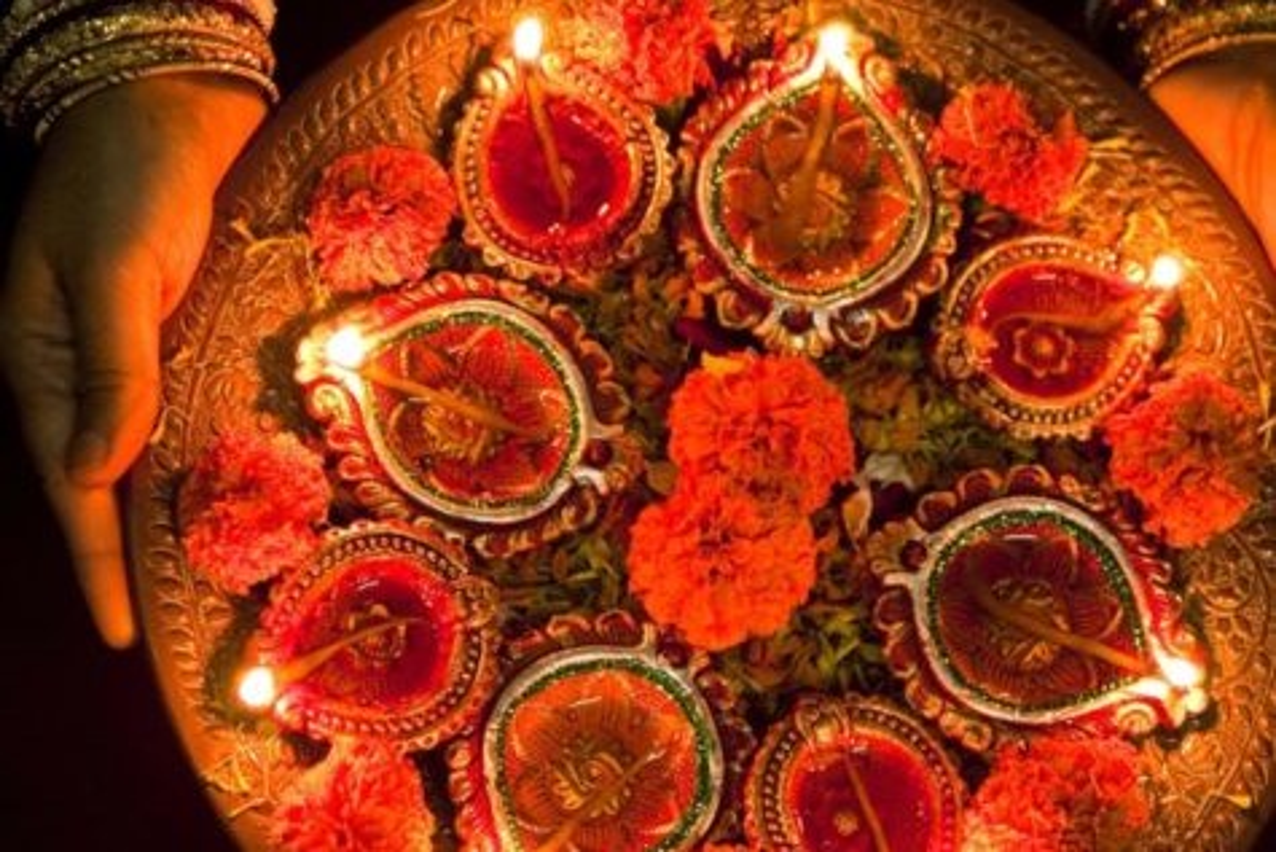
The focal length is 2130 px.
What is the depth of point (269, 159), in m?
0.566
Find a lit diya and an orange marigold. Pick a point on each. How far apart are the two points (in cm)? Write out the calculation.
Lit diya: at (471, 409), depth ~ 57.3 cm
Orange marigold: at (764, 428), depth ~ 56.5 cm
Offset in the image plane ~ 7.8 cm
Depth offset = 57.3 - 56.5 = 0.8 cm
Distance = sqrt(offset in the image plane**2 + depth offset**2) = sqrt(7.8**2 + 0.8**2) = 7.8 cm
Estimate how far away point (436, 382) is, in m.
0.576
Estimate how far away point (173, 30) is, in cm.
57.2
